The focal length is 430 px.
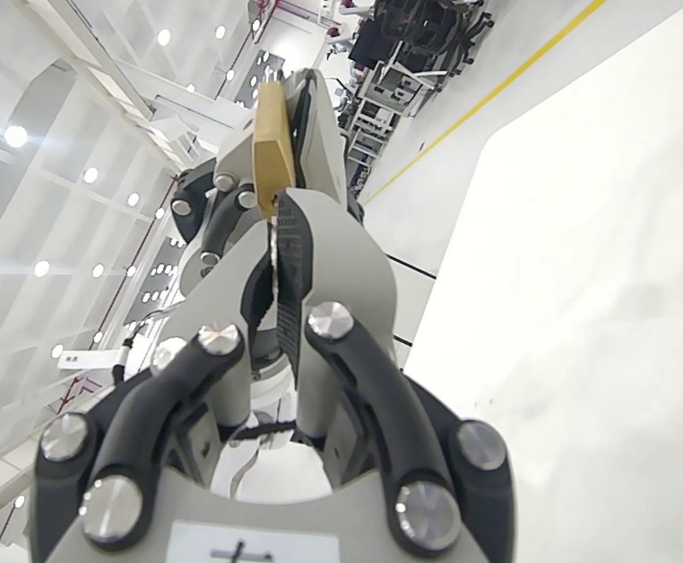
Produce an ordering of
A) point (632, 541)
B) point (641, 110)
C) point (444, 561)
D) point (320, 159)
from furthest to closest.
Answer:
1. point (641, 110)
2. point (632, 541)
3. point (320, 159)
4. point (444, 561)

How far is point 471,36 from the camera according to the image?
472.5cm

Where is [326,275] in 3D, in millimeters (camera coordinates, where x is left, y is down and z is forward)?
(3, -2, 112)

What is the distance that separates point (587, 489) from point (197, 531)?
0.309m

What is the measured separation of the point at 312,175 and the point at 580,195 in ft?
1.127

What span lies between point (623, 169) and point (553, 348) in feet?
0.530

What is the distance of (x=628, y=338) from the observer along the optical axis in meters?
0.323

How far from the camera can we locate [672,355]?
28.8 cm

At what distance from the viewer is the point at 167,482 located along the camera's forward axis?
77 mm

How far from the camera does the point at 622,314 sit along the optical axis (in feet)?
1.100

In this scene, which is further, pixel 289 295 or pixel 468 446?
pixel 289 295

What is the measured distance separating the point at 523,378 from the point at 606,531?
0.467ft

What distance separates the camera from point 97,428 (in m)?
0.083

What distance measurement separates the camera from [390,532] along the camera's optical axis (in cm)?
7.5

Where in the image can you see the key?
(270, 252)

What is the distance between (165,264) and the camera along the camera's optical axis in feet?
24.209

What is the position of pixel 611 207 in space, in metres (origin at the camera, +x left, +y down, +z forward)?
(-0.225, -0.063, 0.387)

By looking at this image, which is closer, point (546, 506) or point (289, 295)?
point (289, 295)
